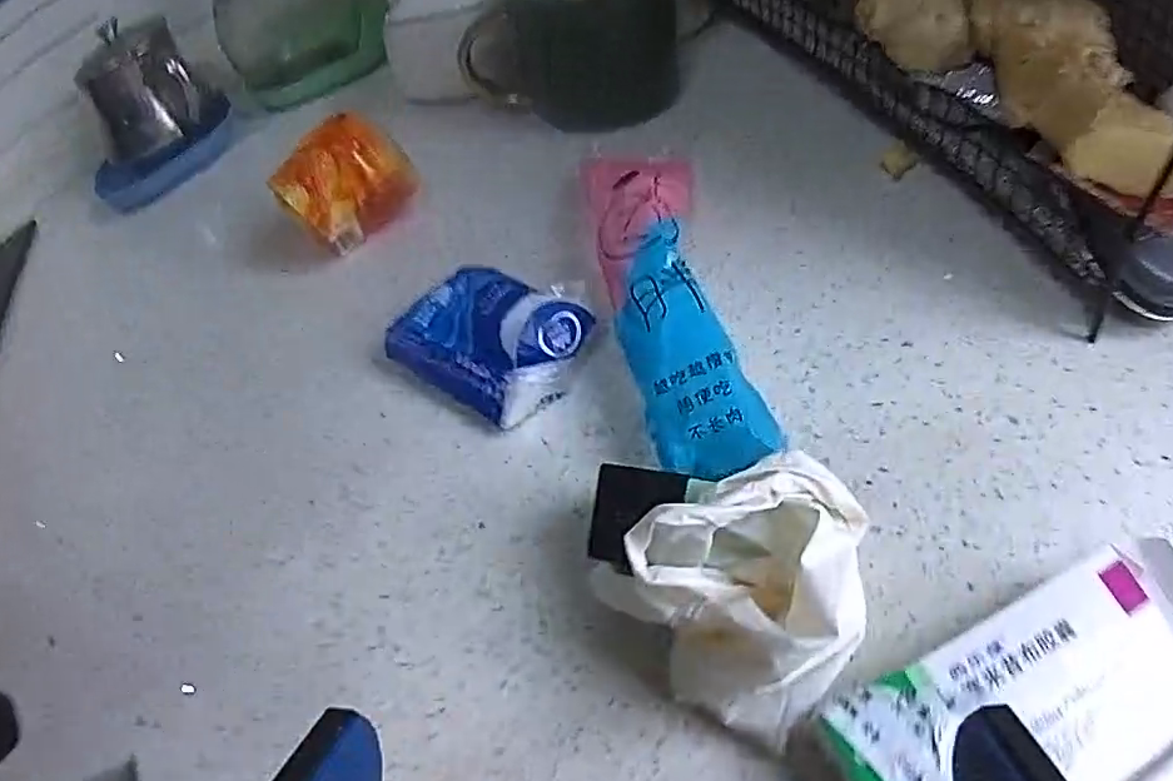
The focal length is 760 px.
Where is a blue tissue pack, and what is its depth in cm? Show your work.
Position in the image: (490, 346)
Endpoints: (450, 400), (526, 283)
Size in the image = √((526 - 450)² + (400 - 283)²) = 140 px
Real size ≈ 5.2 cm
Distance from the camera = focal length × real size / size in the image = 760 × 5.2 / 140 = 28.2 cm
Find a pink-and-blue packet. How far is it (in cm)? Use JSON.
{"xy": [677, 327], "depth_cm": 24.4}
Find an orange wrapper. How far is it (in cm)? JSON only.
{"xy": [346, 183], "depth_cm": 29.7}
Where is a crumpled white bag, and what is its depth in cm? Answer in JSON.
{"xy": [752, 615], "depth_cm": 18.9}
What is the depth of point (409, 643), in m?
0.243
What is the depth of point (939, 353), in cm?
28.1
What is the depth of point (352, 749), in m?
0.099
